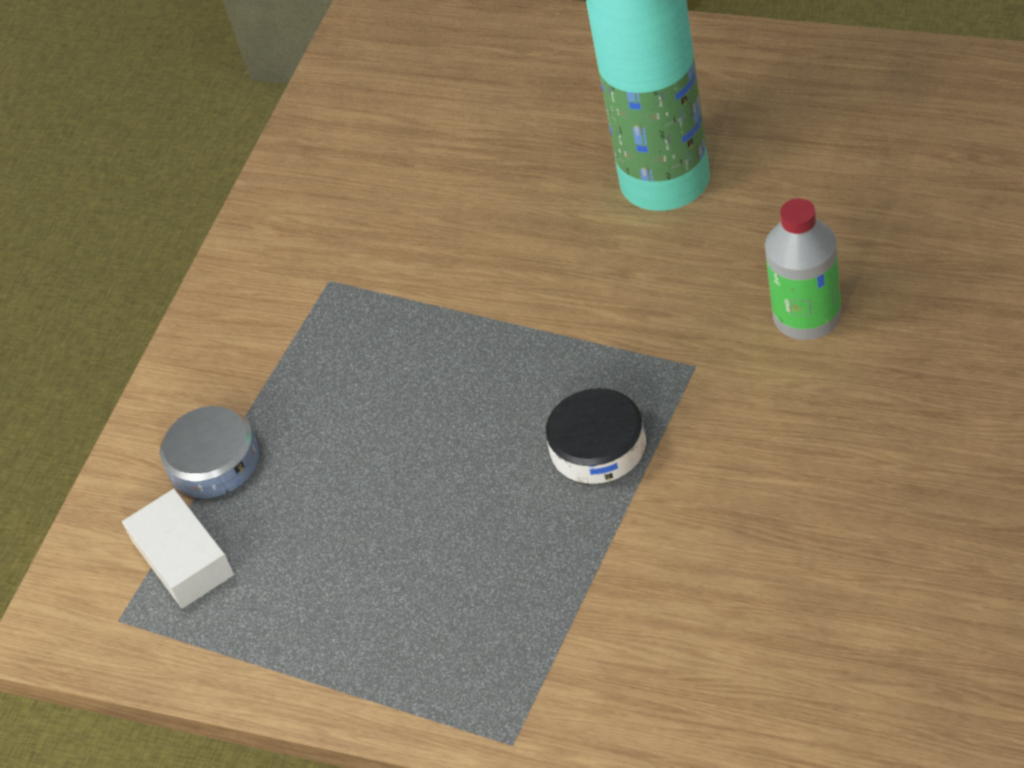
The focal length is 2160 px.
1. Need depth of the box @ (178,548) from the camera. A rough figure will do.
The depth is 6 feet.
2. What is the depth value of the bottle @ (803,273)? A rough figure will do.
That's 6 feet.
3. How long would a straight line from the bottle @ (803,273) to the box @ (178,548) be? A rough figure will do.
Best guess: 2 feet.
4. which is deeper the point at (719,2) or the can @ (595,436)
The more distant is the point at (719,2).
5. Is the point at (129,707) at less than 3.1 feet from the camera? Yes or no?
No.
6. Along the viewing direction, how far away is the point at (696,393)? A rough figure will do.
The camera is 6 feet from the point at (696,393).
